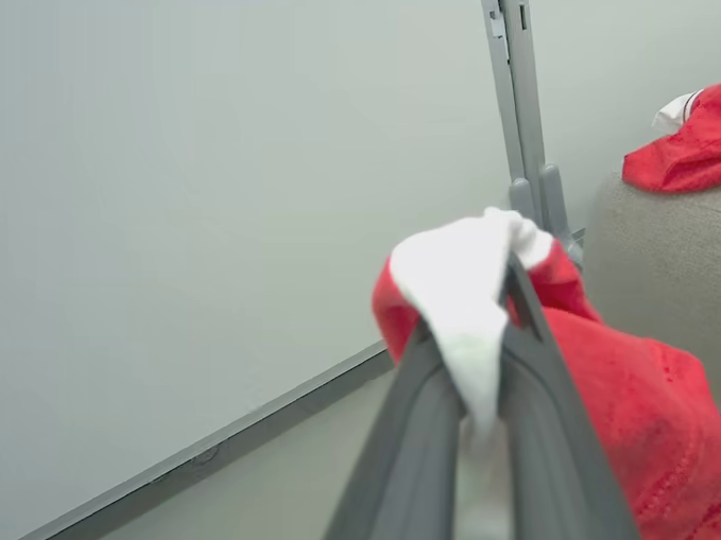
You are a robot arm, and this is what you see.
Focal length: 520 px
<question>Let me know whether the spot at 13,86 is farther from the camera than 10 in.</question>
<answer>Yes</answer>
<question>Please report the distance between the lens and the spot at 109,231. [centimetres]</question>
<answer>62.4 cm</answer>
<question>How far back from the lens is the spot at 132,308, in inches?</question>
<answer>26.2 in</answer>
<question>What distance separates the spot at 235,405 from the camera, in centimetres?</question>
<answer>77.0 cm</answer>
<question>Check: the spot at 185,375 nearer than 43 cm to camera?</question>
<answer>No</answer>
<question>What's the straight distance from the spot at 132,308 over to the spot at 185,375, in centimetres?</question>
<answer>11.5 cm</answer>
